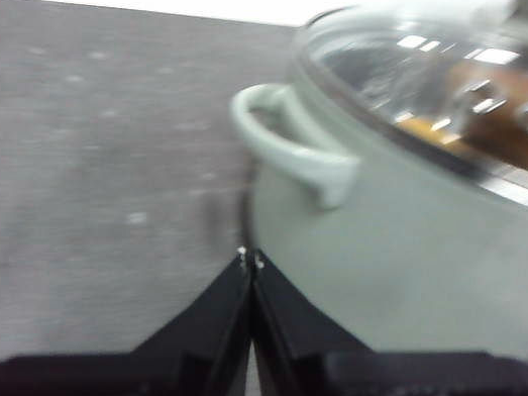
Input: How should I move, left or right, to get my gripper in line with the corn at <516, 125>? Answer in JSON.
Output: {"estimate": "right"}
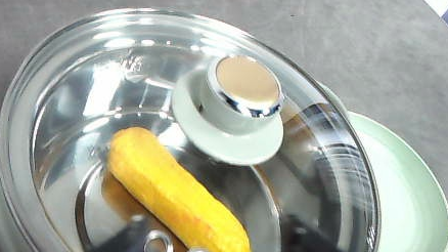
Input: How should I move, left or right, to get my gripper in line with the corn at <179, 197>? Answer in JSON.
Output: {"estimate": "left"}
